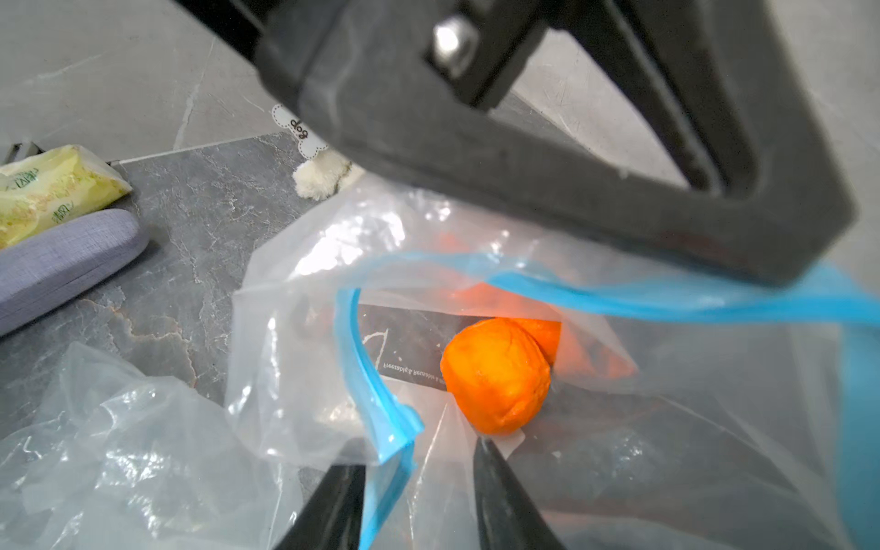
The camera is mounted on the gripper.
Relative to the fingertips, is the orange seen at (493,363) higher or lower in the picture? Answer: higher
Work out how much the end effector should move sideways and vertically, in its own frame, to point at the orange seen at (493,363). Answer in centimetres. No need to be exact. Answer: right by 4, then down by 3
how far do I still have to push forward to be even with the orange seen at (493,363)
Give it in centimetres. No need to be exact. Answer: 7
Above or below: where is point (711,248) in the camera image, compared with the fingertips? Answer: above
